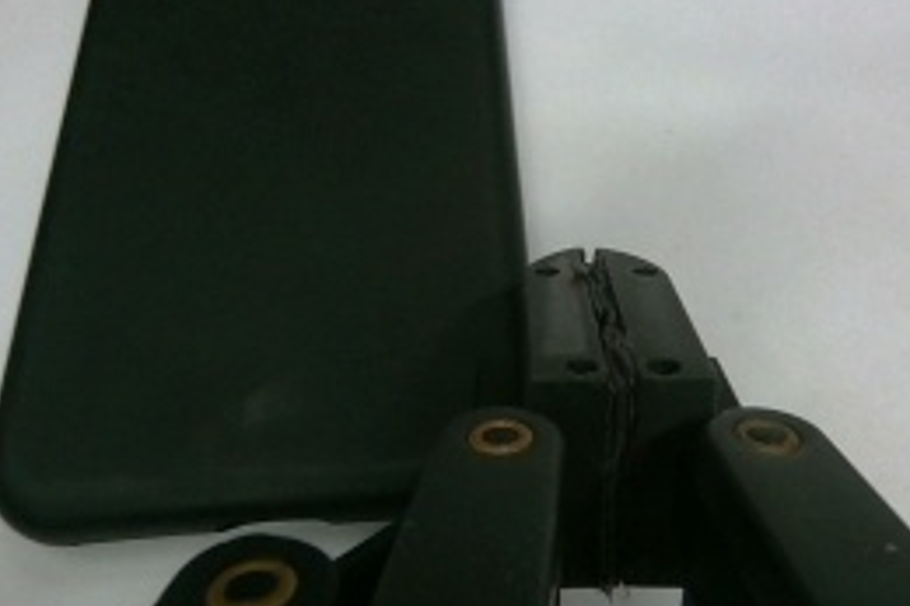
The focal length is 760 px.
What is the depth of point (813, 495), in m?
0.06
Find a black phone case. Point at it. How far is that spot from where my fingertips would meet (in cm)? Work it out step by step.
Where the fingertips would meet: at (583, 342), depth ~ 11.4 cm
Black phone case: at (267, 317), depth ~ 11.4 cm
Ahead = object depth - fingertip depth = 11.4 - 11.4 = 0.0 cm
Right of the fingertips ~ -4.7 cm
Down from the fingertips ~ -0.4 cm
Straight-line distance = sqrt(ahead**2 + right**2 + down**2) = sqrt(0.0**2 + (-4.7)**2 + (-0.4)**2) = 4.7 cm
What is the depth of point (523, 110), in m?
0.14
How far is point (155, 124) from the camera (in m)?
0.13
